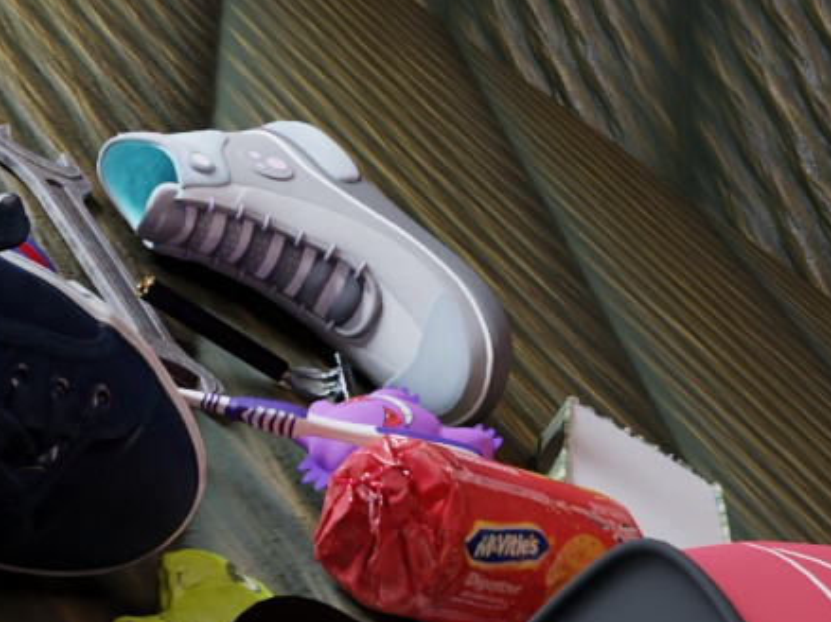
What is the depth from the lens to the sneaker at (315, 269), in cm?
98.7
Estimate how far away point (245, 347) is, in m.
0.898
